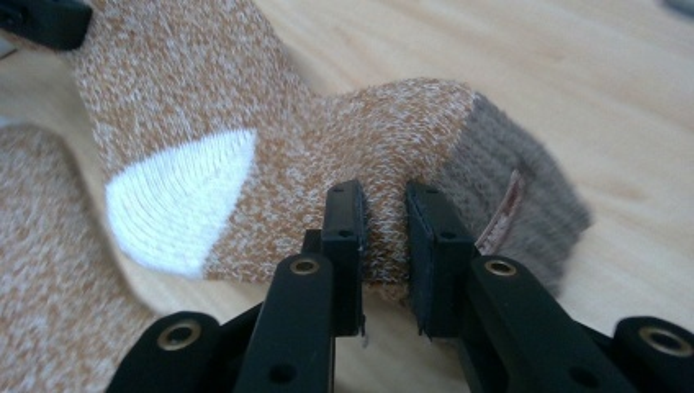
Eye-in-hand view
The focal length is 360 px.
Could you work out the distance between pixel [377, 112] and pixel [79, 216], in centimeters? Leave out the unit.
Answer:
14.2
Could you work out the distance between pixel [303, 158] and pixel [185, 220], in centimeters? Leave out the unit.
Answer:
4.9
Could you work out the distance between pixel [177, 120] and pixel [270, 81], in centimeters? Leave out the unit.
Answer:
4.2
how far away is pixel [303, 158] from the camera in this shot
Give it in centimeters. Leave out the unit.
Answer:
11.7
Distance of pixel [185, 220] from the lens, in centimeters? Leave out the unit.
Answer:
12.7
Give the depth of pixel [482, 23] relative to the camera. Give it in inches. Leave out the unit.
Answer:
8.9
